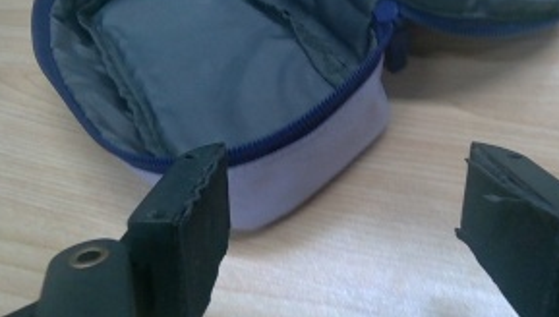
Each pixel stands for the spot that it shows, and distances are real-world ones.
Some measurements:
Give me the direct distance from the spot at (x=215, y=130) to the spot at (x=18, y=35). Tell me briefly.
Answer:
I'd say 21.2 centimeters.
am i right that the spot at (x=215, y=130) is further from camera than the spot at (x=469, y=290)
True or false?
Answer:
true
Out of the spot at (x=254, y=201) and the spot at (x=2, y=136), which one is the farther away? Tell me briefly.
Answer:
Probably the spot at (x=2, y=136).
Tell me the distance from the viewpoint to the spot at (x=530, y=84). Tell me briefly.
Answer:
Roughly 17.8 centimeters.
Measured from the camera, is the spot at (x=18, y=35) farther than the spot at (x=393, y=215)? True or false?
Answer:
true
